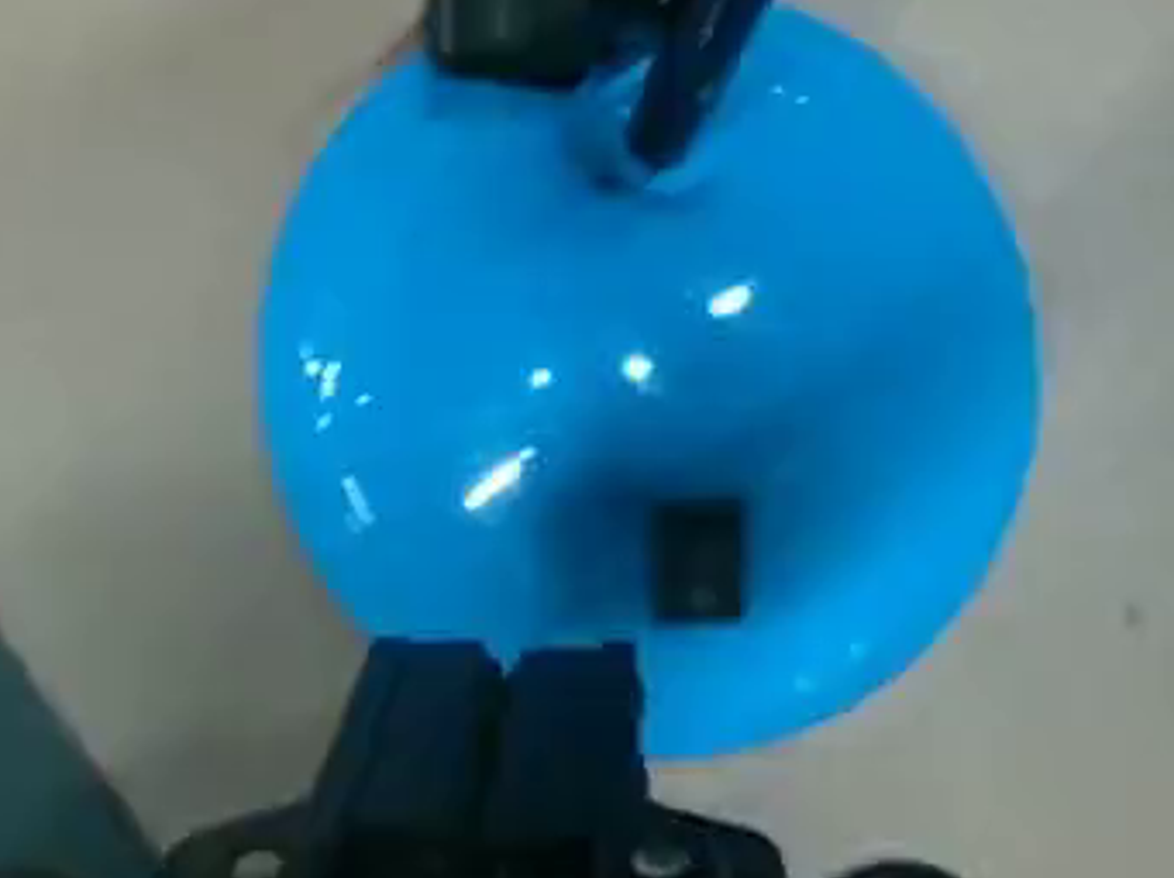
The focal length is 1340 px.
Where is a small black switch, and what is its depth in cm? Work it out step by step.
Pixel: (704, 562)
Opposite edges: (698, 500), (698, 624)
Size in the image = 624 − 500 = 124 px
Actual size ≈ 1.9 cm
Distance = focal length × actual size ÷ size in the image = 1340 × 1.9 ÷ 124 = 20.5 cm
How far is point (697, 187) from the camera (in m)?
0.238
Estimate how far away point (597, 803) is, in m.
0.108
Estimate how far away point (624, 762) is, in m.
0.115
